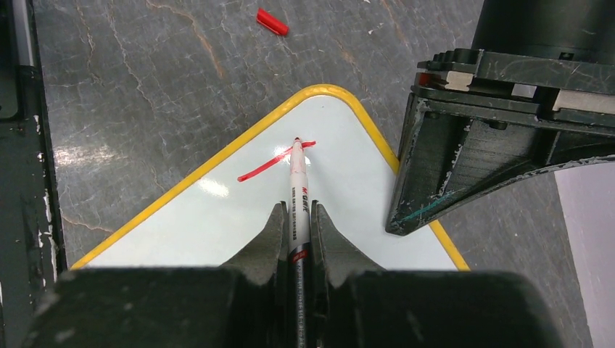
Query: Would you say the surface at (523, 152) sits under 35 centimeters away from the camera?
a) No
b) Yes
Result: b
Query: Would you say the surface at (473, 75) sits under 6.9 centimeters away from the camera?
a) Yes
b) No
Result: b
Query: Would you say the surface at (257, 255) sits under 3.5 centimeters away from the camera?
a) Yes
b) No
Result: b
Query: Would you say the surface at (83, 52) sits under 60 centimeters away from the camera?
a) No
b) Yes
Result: b
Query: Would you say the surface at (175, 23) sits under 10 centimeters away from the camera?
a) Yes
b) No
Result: b
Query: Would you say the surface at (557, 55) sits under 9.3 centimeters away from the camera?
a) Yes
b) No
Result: b
